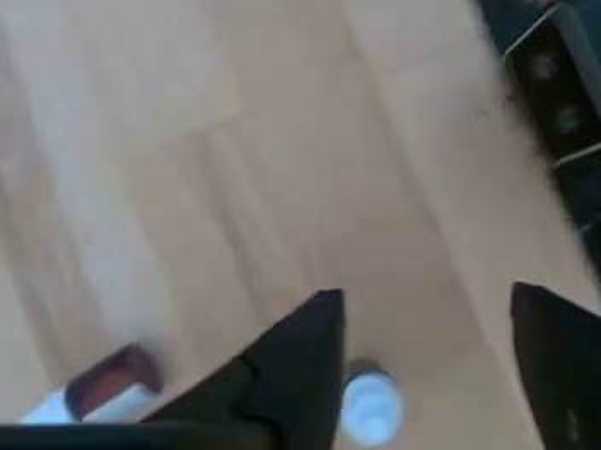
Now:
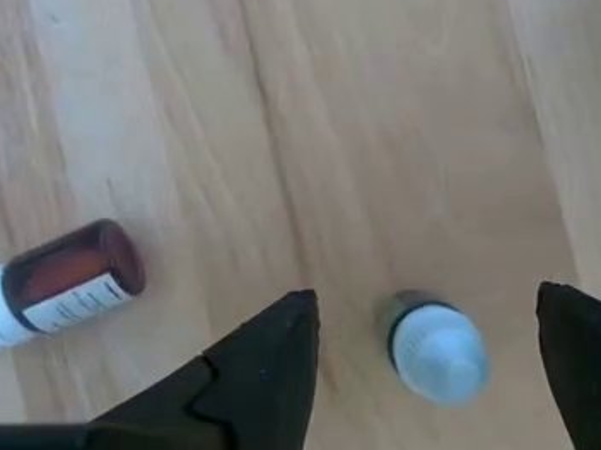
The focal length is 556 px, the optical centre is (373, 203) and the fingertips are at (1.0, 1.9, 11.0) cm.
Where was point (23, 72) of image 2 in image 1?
[58, 244]
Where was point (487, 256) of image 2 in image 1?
[408, 326]
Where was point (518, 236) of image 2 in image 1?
[430, 307]
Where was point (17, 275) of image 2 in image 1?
[74, 395]
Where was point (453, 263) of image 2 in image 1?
[385, 334]
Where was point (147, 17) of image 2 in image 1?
[141, 190]
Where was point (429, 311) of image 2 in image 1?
[364, 379]
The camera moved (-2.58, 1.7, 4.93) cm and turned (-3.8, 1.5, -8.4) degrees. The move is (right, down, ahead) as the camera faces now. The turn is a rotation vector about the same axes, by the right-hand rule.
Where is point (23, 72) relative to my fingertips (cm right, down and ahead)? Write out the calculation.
Match in image 1: (58, 244)
Lens distortion: small
Corrected for the turn = (58, 244) rotated by (3.8, -1.5, 8.4) degrees = (39, 159)
Disparity in y = 159 - 72 = 87 px
Pixels from centre = 159 - 203 = -44 px
Depth = (focal length * move down - pixels from centre * move ahead) / disparity = (556 * 1.7 - (-44) * 4.93) / 87 = (945.2 - (-216.92)) / 87 = 1162.12 / 87 = 13.4 cm
Right of the camera = (x - centre x) * depth / focal length = (23 - 373) * 13.4 / 556 = -8.4 cm
Down from the camera = (y - centre y) * depth / focal length = (72 - 203) * 13.4 / 556 = -3.2 cm
From the fingertips = (right, down, depth) - fingertips = (-8.4, -3.2, 13.4) - (1.0, 1.9, 11.0) = (-9.4, -5.1, 2.4) cm
Between the fingers? no
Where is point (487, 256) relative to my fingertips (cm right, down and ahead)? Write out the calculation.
Match in image 1: (408, 326)
Lens distortion: small
Corrected for the turn = (408, 326) rotated by (3.8, -1.5, 8.4) degrees = (378, 291)
Disparity in x = 378 - 487 = -109 px
Pixels from centre = 378 - 373 = 5 px
Depth = (focal length * move right - pixels from centre * move ahead) / disparity = (556 * (-2.58) - 5 * 4.93) / (-109) = (-1434.48 - 24.65) / (-109) = -1459.13 / (-109) = 13.4 cm
Right of the camera = (x - centre x) * depth / focal length = (487 - 373) * 13.4 / 556 = 2.7 cm
Down from the camera = (y - centre y) * depth / focal length = (256 - 203) * 13.4 / 556 = 1.3 cm
From the fingertips = (right, down, depth) - fingertips = (2.7, 1.3, 13.4) - (1.0, 1.9, 11.0) = (1.7, -0.6, 2.4) cm
Between the fingers? no
